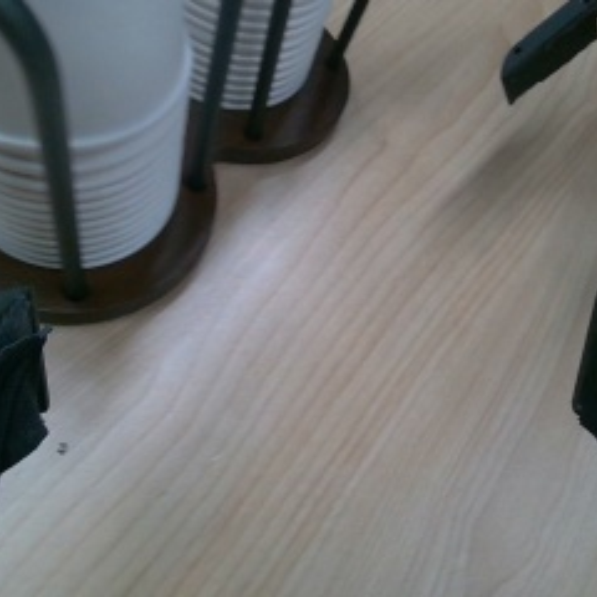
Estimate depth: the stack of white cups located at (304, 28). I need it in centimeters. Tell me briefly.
I'd say 20.8 centimeters.

